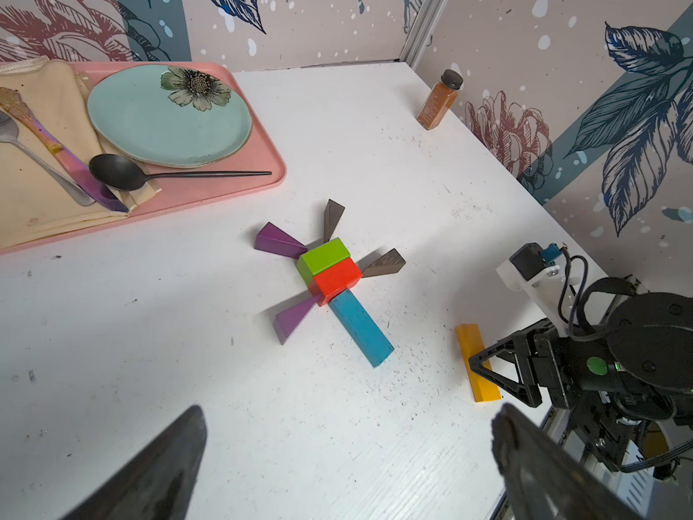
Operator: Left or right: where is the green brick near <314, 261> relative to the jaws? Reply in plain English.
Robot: The side of the gripper that the green brick near <314, 261> is on is the left.
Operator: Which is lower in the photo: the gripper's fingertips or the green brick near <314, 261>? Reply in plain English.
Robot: In the photo, the gripper's fingertips appear lower than the green brick near <314, 261>.
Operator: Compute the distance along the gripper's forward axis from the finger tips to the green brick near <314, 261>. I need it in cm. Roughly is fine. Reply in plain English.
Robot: The approach depth from the fingertips to the green brick near <314, 261> is about 26 cm.
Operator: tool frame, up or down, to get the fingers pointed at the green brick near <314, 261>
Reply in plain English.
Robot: To aim directly at the green brick near <314, 261>, the end effector must shift, in its own frame, down.
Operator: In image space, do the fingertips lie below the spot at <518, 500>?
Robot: No.
